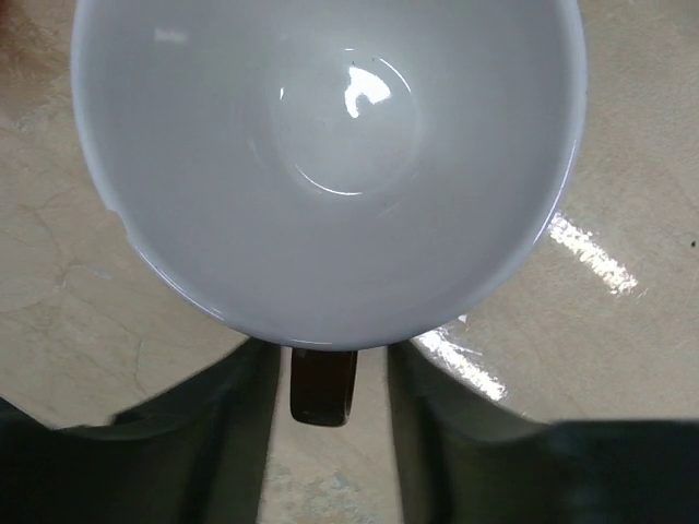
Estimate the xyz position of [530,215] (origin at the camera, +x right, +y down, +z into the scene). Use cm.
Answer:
(3.9, -1.1, 9.5)

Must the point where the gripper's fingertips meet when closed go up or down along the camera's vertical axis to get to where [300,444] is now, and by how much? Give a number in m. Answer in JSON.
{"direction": "down", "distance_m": 0.065}

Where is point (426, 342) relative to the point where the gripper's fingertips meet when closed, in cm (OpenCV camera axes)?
(4.0, 1.0, 4.4)

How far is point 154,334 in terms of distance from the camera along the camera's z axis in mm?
202

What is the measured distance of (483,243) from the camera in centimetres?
10.2

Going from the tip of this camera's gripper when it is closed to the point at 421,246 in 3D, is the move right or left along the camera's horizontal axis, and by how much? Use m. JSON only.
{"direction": "right", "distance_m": 0.026}

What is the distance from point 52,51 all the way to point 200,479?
18.7cm

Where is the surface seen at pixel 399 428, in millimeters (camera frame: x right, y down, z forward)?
(11, 41, 106)

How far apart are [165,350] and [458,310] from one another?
15.9 centimetres

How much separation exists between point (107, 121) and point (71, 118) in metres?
0.105

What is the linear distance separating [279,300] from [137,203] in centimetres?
4.2

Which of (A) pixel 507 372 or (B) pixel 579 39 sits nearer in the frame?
(B) pixel 579 39

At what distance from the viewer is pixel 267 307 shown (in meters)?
0.109

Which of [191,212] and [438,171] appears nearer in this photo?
[191,212]

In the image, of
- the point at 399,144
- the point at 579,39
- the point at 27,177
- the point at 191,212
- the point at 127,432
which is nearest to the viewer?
the point at 127,432

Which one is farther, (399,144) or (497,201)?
(399,144)

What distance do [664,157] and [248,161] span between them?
0.156 m

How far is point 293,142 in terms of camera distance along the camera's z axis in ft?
0.515

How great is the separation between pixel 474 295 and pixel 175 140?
0.087 meters

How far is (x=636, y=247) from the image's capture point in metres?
0.173

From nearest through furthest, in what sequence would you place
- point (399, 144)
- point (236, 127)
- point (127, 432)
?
point (127, 432) < point (236, 127) < point (399, 144)

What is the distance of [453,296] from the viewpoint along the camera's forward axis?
0.329 ft

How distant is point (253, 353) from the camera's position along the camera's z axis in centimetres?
11.4

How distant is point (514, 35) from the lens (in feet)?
0.308

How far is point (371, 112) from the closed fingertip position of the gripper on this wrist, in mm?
82

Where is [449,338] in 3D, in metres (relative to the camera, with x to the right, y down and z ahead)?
(0.042, 0.033, 0.190)

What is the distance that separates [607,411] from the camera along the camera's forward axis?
19.3 cm
